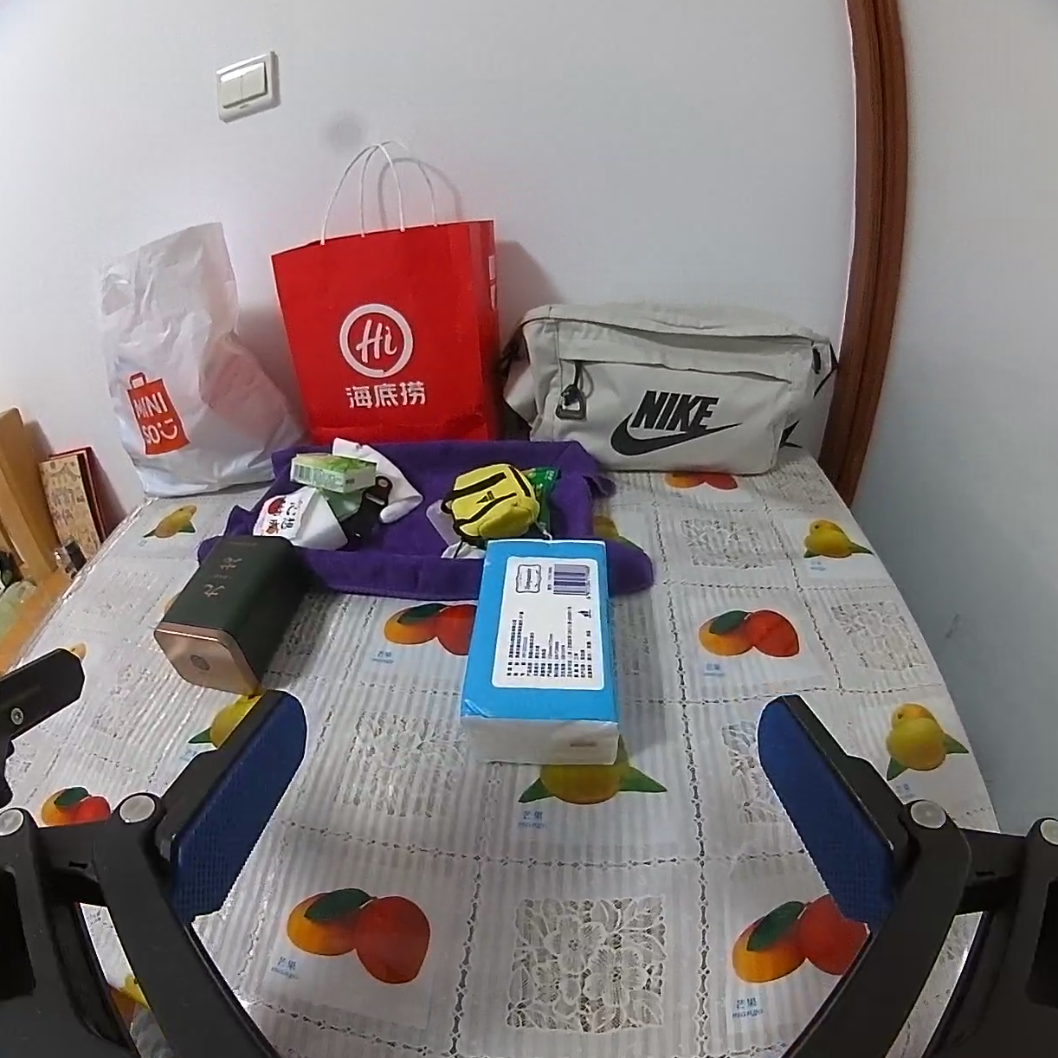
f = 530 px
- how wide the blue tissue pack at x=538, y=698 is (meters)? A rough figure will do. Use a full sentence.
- A grasp on the blue tissue pack at x=538, y=698 requires a jaw opening of about 0.09 m.
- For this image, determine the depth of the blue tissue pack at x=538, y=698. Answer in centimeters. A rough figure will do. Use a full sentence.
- The depth of the blue tissue pack at x=538, y=698 is 29 cm.
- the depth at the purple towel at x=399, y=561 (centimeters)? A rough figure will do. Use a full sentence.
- The purple towel at x=399, y=561 appears at a camera distance of 42 cm.
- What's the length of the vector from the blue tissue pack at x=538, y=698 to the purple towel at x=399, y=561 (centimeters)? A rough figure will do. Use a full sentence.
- The distance of the blue tissue pack at x=538, y=698 from the purple towel at x=399, y=561 is about 19 cm.
